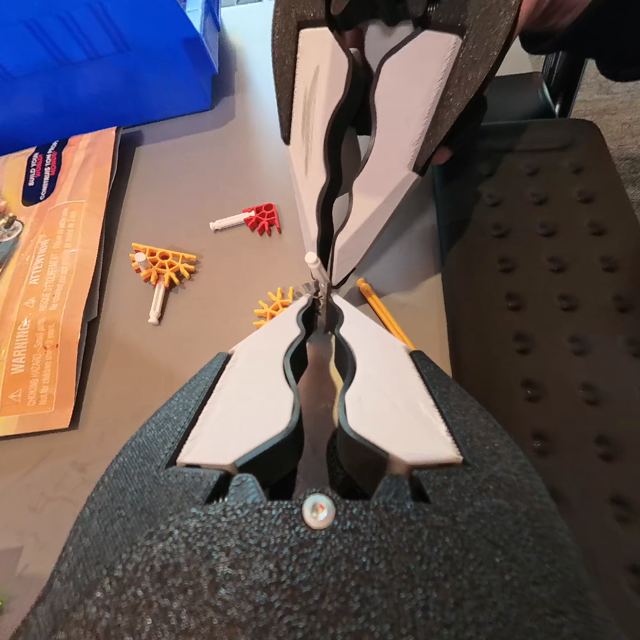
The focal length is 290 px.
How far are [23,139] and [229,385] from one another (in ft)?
1.160

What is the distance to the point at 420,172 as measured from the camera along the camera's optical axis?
11.6 centimetres

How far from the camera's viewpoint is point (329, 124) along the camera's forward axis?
125mm

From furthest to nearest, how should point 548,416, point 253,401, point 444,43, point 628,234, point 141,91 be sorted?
point 141,91, point 628,234, point 548,416, point 444,43, point 253,401

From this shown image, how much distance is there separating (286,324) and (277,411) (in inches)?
1.62

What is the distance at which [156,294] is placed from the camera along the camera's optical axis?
0.187 metres

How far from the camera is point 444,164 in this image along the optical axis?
7.26 inches

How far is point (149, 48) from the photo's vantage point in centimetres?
21.5

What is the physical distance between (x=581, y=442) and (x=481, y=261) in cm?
9.3

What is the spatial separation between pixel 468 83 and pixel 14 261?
29.0cm

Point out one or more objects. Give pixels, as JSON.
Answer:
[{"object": "small grey connector", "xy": [309, 287]}]

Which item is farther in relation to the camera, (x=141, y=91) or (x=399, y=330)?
(x=141, y=91)

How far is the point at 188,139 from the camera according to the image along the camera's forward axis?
252 mm

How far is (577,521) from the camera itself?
0.105m

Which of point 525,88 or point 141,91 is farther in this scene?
point 141,91

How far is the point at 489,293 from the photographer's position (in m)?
0.145

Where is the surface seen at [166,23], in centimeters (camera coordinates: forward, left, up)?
(20.3, 10.4, 20.1)

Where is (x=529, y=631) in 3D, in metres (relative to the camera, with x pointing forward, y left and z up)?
(0.037, -0.028, -0.042)
